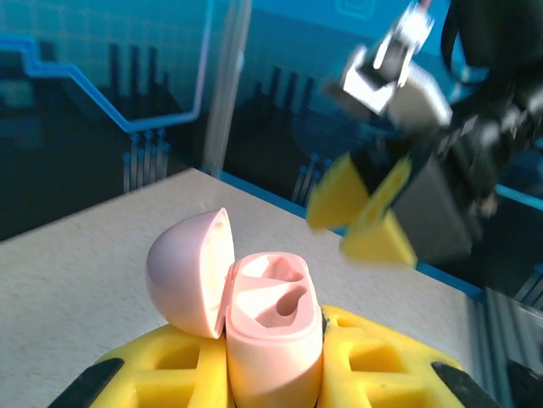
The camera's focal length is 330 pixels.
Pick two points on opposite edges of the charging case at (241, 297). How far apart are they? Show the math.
Physical size ≈ 4.6 cm
Edges: (179, 222), (318, 392)
Apparent size = √((318 - 179)² + (392 - 222)²) = 220 px
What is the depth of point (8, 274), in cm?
45.7
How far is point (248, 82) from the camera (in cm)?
81.3
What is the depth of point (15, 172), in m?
0.484
